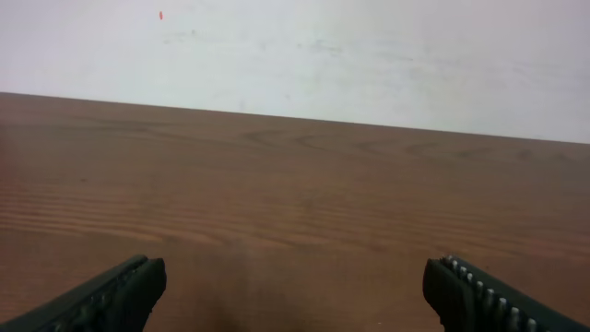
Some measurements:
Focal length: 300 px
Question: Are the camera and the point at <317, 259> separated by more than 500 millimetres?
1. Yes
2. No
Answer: 2. No

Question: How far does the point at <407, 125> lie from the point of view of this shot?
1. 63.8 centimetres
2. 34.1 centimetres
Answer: 1. 63.8 centimetres

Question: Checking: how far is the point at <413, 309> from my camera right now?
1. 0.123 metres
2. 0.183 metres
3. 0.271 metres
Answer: 3. 0.271 metres

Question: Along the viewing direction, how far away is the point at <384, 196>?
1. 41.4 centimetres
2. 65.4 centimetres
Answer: 1. 41.4 centimetres

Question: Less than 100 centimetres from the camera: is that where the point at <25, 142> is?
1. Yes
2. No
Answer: 1. Yes

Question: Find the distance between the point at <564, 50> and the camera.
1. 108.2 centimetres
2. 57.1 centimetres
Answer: 2. 57.1 centimetres

